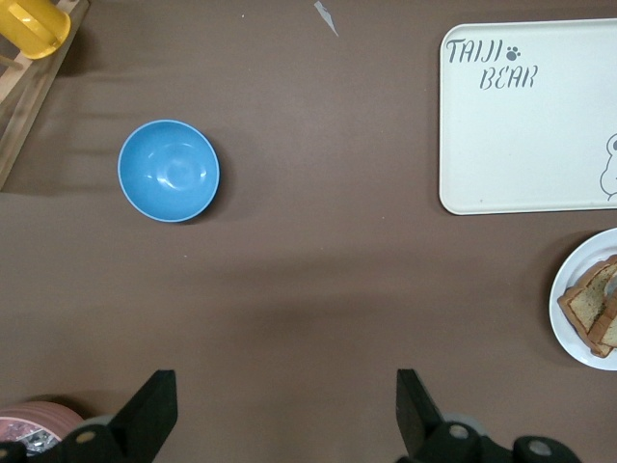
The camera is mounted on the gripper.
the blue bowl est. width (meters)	0.131
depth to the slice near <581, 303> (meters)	0.540
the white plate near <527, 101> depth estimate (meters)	0.536
